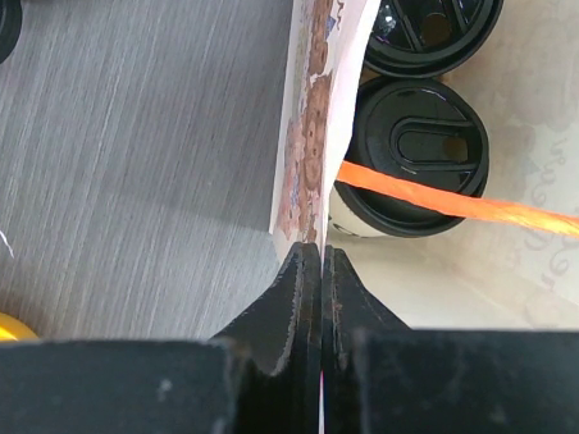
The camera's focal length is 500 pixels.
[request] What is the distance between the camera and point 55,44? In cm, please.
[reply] 34.7 centimeters
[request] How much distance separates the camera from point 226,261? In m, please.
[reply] 0.391 meters
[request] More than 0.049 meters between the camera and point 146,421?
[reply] No
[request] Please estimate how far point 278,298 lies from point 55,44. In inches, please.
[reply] 12.6 inches
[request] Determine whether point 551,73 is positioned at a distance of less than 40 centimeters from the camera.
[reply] Yes
